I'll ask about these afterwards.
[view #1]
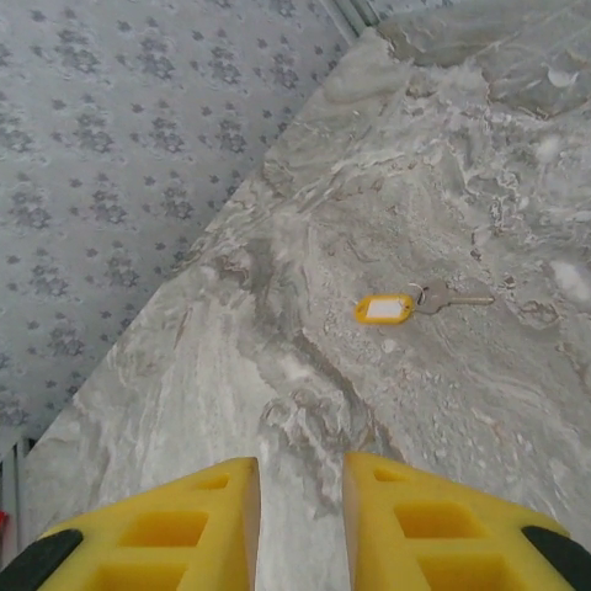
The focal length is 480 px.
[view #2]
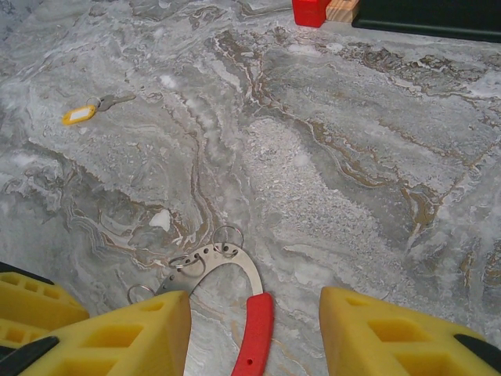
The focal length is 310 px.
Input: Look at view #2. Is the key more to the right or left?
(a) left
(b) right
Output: (a)
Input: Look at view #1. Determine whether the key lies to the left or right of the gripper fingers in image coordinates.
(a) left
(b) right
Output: (b)
